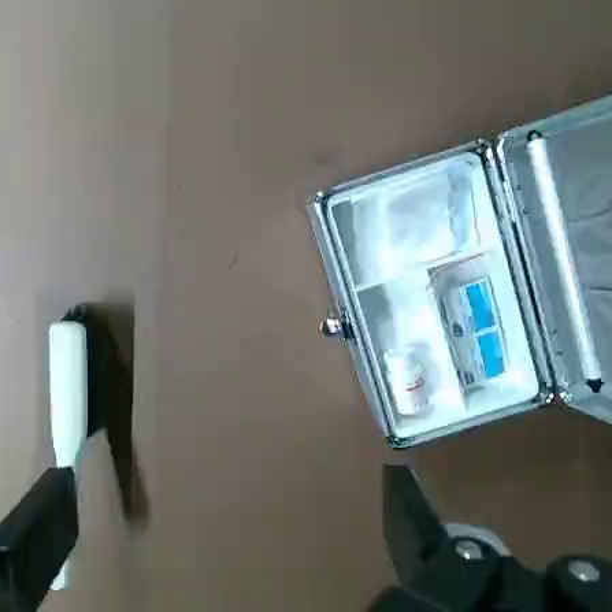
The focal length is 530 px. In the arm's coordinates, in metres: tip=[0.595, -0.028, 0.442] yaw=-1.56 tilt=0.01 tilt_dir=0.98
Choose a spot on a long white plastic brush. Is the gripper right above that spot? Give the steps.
Long white plastic brush: pixel (67, 338)
Spot straight below the gripper: (259, 291)
Error right in the image ≈ -0.194 m
Error up in the image ≈ -0.042 m
Image right, in the arm's axes = (cos(yaw), sin(yaw)) = (cos(-1.56), sin(-1.56)) = (0.011, -1.000)
Image up, in the arm's axes = (-sin(yaw), cos(yaw)) = (1.000, 0.011)
Move = error right · image right + error up · image up = -0.194 · (0.011, -1.000) + (-0.042) · (1.000, 0.011) = (-0.044, 0.194) m
New position = tip + move = (0.595, -0.028) + (-0.044, 0.194) = (0.551, 0.166) m
Distance to move = √((-0.044)² + 0.194²) = 0.199 m
Lined up (within 0.02 m)? 0.199 ≥ 0.02, so no
